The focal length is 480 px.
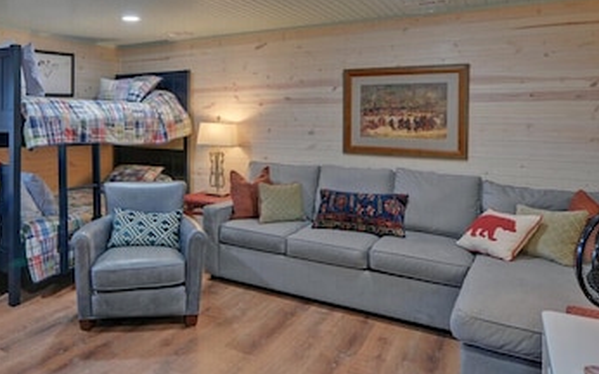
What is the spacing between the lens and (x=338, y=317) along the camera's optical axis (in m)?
3.66

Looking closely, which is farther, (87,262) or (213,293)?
(213,293)

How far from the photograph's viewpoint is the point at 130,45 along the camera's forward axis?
216 inches

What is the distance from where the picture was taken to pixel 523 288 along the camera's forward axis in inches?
112

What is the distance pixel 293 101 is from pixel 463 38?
1569 mm

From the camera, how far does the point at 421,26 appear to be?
4312mm

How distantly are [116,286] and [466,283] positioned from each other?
2.09 m

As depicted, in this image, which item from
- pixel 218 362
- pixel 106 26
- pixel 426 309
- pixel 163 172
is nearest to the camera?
pixel 218 362

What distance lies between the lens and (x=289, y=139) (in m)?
4.89

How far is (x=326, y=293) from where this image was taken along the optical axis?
380 centimetres

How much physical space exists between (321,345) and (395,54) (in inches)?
101

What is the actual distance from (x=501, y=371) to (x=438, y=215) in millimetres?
1641

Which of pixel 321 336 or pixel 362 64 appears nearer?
pixel 321 336

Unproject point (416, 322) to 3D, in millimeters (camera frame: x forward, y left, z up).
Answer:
(3587, -743, -900)

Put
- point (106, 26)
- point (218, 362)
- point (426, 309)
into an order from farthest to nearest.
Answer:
1. point (106, 26)
2. point (426, 309)
3. point (218, 362)

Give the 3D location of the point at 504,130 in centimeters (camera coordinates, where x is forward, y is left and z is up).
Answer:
(418, -157, 47)

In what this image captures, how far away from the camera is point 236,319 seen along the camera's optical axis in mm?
3473

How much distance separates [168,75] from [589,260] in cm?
455

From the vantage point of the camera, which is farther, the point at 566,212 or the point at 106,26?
the point at 106,26

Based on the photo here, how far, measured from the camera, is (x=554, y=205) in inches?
147

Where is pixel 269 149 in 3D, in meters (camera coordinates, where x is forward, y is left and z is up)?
(5.00, 0.34, 0.39)

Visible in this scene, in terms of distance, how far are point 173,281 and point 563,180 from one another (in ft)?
9.79

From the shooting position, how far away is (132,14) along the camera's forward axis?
12.5 ft
